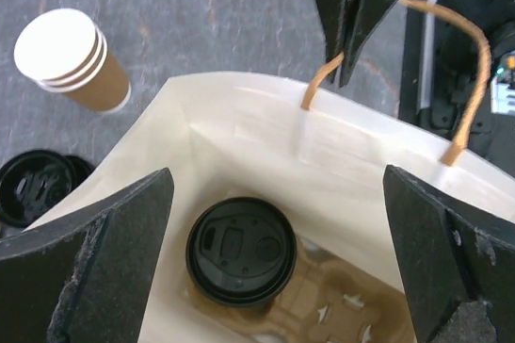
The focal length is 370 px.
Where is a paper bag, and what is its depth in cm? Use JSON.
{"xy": [233, 134], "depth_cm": 23.0}
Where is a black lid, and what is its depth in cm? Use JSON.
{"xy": [241, 248], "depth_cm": 28.8}
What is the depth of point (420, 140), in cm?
18.1
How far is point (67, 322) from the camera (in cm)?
7.8
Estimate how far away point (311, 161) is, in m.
0.22
